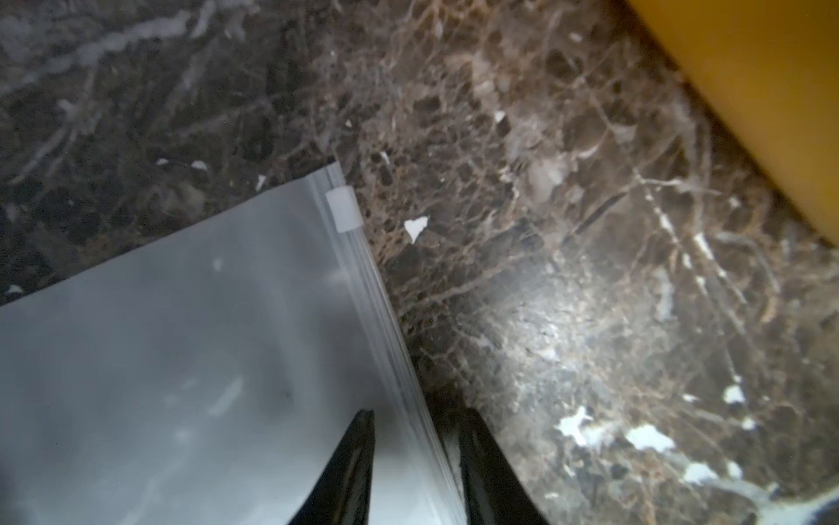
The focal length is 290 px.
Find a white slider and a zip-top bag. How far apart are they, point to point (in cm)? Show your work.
White slider: at (343, 210), depth ≈ 9.3 cm
Zip-top bag: at (182, 364), depth ≈ 10.2 cm
Offset in the image plane ≈ 7.6 cm
Depth offset = 10.2 − 9.3 = 0.9 cm
Straight-line distance = √(offset in the image plane² + depth offset²) = √(7.6² + 0.9²) = 7.7 cm
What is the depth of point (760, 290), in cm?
8.9
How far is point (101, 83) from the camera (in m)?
0.092
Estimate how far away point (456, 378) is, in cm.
9.7
